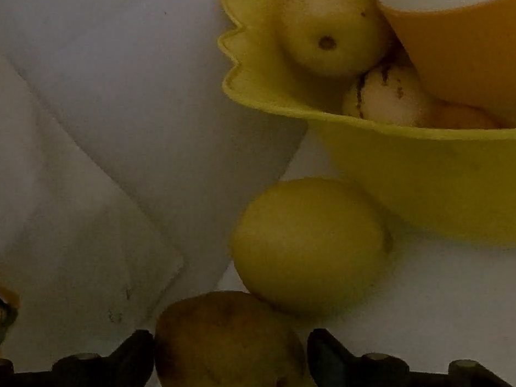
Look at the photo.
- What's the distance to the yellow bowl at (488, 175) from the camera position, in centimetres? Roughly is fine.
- 9 centimetres
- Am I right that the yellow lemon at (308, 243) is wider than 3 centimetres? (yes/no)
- yes
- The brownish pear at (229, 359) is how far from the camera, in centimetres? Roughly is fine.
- 12 centimetres
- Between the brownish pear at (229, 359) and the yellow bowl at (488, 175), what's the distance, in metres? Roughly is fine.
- 0.09 metres
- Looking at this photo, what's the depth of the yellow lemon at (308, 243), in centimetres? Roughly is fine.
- 14 centimetres
